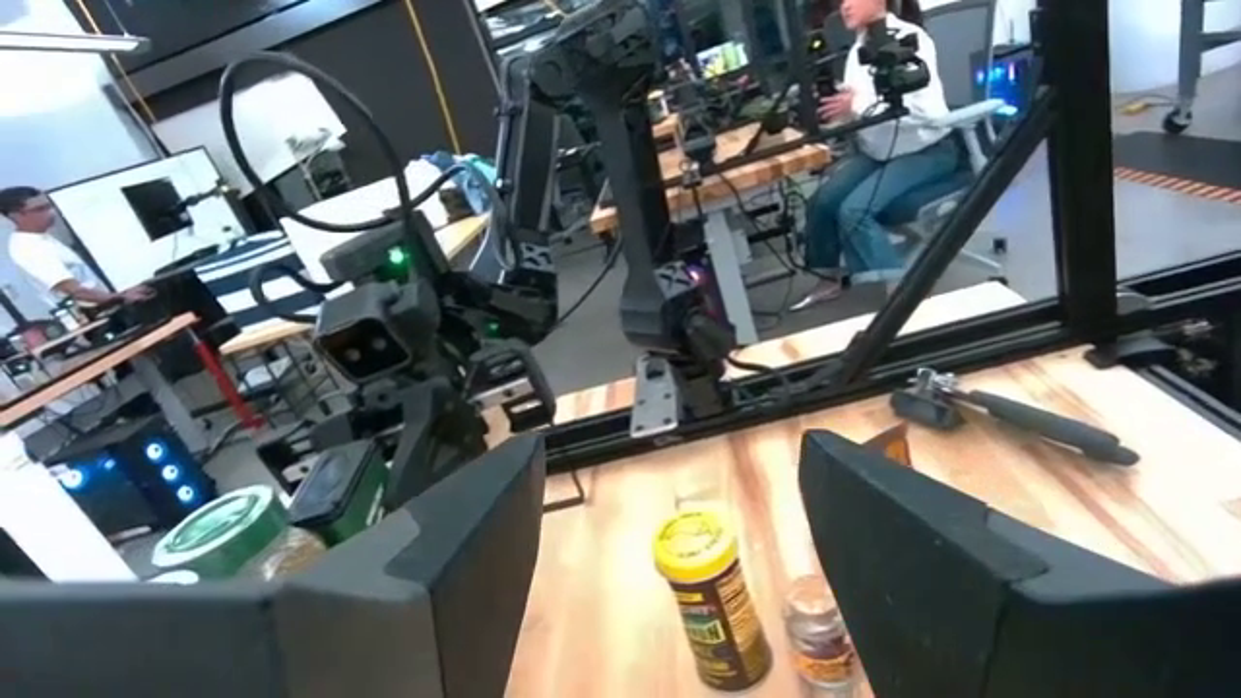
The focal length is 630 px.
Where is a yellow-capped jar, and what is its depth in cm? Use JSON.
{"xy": [702, 594], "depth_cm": 35.3}
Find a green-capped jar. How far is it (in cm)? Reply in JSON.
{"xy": [216, 534], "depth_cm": 22.8}
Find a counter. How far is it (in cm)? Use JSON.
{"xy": [1086, 514], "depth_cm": 41.8}
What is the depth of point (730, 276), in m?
2.289
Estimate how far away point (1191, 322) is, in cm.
56.4
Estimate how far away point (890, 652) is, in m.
0.079
